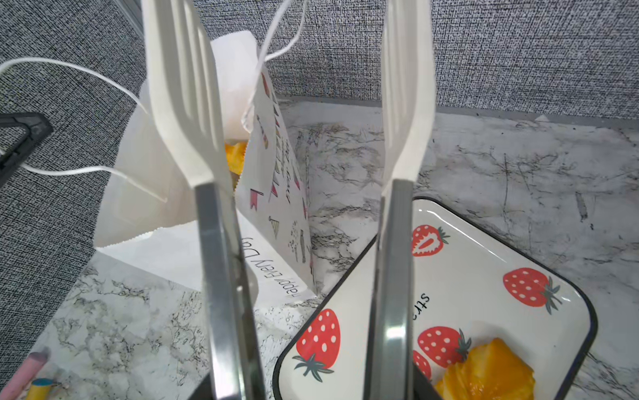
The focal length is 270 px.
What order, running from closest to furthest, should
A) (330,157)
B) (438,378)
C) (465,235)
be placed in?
(438,378), (465,235), (330,157)

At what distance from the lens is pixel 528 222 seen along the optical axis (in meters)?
0.402

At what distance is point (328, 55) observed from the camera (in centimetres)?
55.0

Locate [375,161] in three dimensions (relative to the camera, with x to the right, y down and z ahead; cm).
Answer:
(10.5, -6.9, 51.2)

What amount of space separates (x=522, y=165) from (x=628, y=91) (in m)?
0.193

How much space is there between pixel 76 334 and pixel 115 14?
2.005 feet

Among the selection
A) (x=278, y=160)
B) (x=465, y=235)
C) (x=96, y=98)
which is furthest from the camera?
(x=96, y=98)

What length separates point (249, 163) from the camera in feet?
0.700

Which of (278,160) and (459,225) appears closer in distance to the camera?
(278,160)

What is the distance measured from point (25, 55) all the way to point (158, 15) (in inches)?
25.21

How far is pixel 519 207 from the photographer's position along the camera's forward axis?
415mm

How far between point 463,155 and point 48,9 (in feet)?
2.568

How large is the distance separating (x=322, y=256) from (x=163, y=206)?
252 mm

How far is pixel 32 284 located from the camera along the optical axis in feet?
1.714

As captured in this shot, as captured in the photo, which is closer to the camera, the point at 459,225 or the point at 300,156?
the point at 459,225

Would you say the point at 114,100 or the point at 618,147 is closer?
the point at 618,147

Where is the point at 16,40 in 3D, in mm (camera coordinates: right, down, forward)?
(-514, -252, 457)

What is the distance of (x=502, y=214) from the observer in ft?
1.360

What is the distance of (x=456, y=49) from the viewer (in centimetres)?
47.6

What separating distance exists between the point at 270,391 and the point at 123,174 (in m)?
0.313

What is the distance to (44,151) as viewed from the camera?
0.511 m

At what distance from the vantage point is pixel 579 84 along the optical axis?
451 millimetres

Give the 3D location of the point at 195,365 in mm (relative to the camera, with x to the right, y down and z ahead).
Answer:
(-189, 236, 405)
